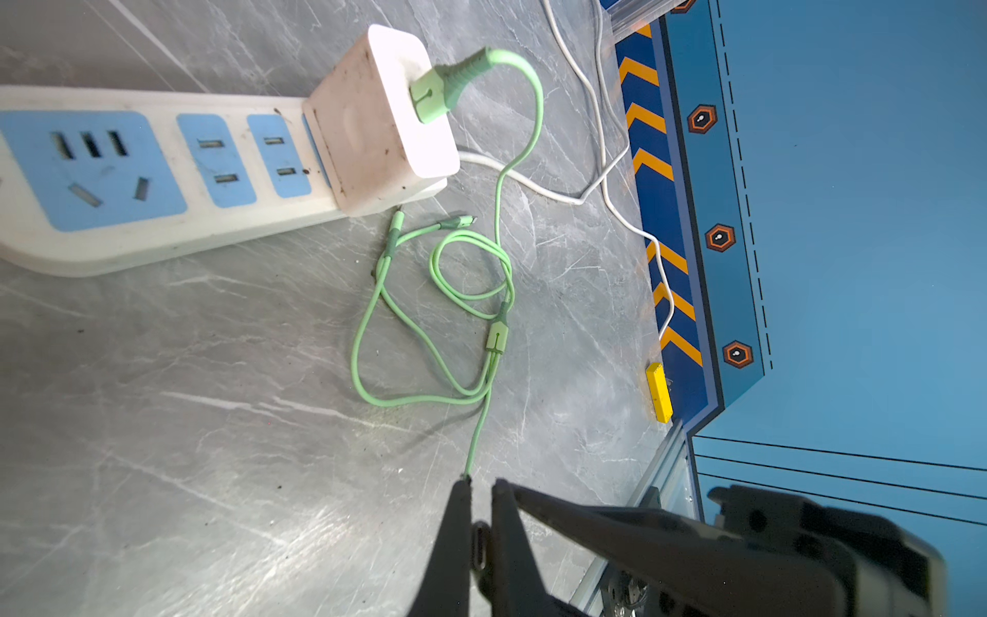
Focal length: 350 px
fingertip plane to the power strip (mm):
61
the white charger block at (396,157) fingertip range (mm):
118
the power strip in-plane end effector correction (mm):
left by 117 and up by 70
